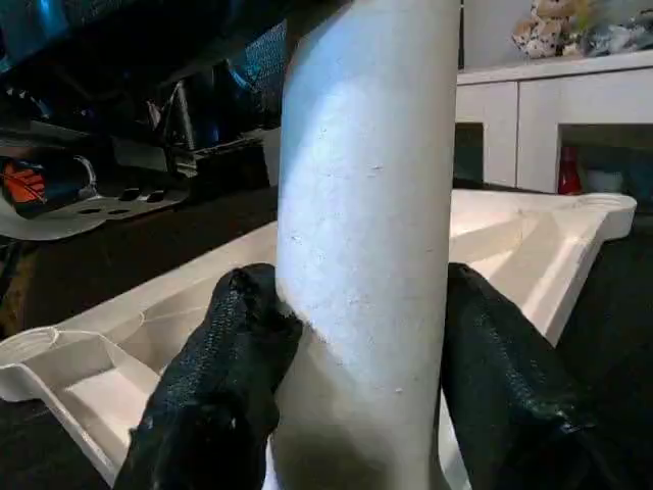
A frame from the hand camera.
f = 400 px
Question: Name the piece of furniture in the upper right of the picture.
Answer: A white cabinet

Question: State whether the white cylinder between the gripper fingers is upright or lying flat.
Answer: Upright

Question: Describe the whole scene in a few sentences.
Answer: Two black gripper fingers are on either side of a smooth white cylindrical post, with a pale, ribbed plastic piece behind it on a dark surface. Dark mechanical equipment with a bit of orange is at the upper left. A white cabinet with decorative items on top stands in the background at the right.

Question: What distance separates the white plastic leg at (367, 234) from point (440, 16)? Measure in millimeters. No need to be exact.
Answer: About 51 mm.

